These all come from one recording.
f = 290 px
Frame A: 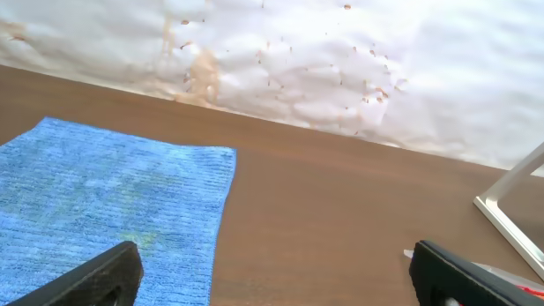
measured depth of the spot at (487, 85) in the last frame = 23.5 inches
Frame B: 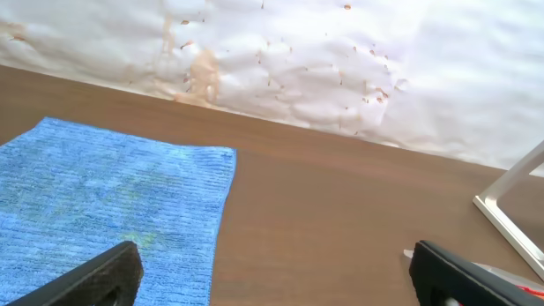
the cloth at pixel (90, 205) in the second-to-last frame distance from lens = 12.1 inches
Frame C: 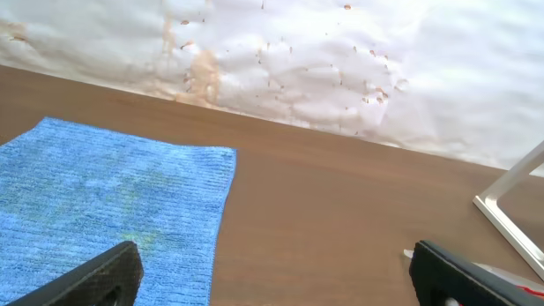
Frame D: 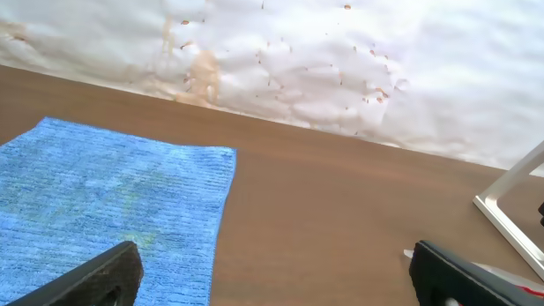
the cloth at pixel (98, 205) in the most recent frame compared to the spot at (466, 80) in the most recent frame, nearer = The cloth at pixel (98, 205) in the most recent frame
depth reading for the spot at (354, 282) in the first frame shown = 12.0 inches
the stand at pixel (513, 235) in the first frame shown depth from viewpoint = 16.7 inches
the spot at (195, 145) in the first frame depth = 18.4 inches
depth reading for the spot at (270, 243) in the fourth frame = 12.8 inches
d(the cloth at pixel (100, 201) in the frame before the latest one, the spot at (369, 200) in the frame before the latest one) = 14.4 inches
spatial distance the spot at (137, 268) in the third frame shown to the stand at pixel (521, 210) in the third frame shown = 26.1 inches
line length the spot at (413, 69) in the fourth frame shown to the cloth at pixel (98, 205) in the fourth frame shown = 23.3 inches
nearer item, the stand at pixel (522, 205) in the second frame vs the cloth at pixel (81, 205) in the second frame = The cloth
